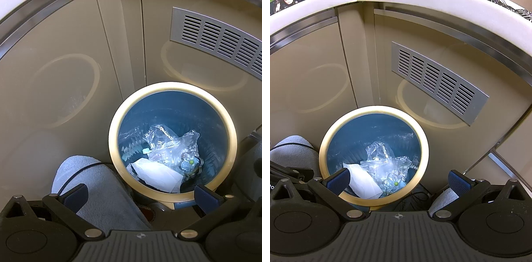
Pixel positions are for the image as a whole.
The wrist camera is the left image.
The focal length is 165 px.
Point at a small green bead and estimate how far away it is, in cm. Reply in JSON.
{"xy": [191, 162], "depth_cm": 48.9}
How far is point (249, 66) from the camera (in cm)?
24.8
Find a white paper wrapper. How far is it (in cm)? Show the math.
Pixel: (155, 175)
Edges: (132, 163), (180, 186)
Size in the image = sqrt((180 - 132)^2 + (186 - 163)^2) = 53 px
Actual size ≈ 15.3 cm
Depth = focal length * actual size / size in the image = 165 * 15.3 / 53 = 47.6 cm
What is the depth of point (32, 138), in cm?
22.8
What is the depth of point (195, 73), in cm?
35.4
